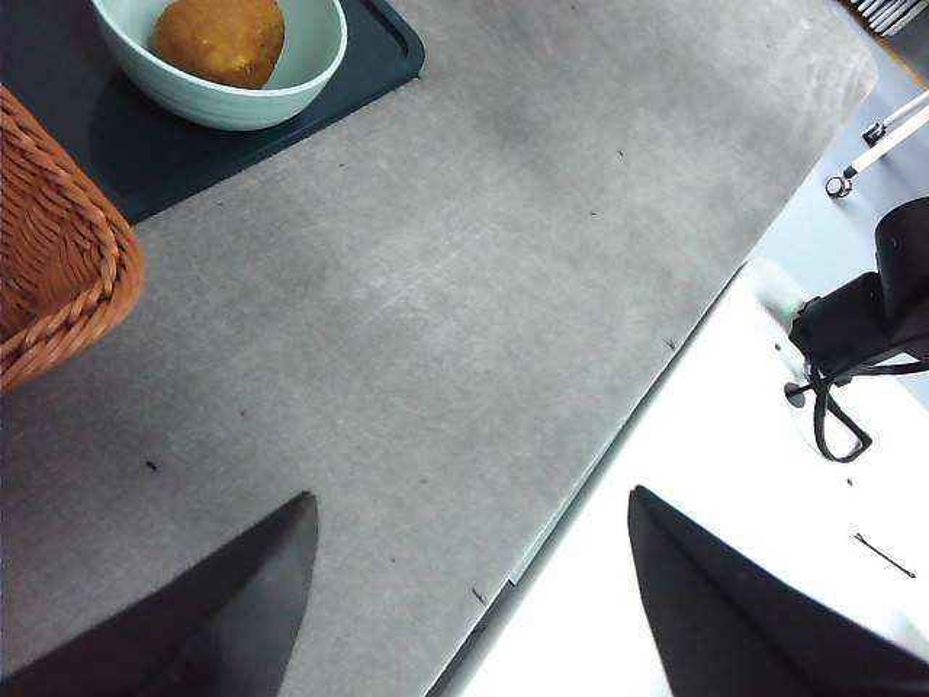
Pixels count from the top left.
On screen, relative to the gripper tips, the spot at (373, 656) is lower.
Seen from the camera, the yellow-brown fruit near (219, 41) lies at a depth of 32 cm.
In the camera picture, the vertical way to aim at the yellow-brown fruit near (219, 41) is up.
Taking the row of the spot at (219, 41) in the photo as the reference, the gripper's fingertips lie below it.
